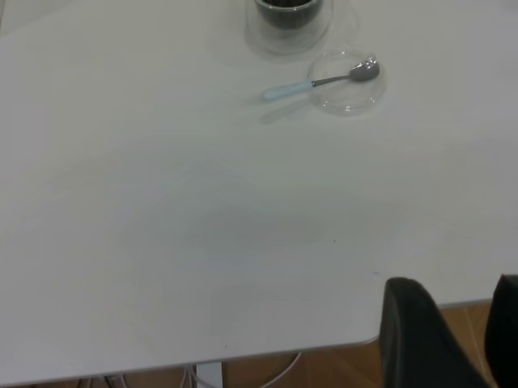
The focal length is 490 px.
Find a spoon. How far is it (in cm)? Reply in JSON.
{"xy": [366, 70], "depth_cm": 56.0}
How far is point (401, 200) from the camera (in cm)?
49.3
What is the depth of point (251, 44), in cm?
59.7
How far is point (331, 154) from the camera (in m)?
0.522
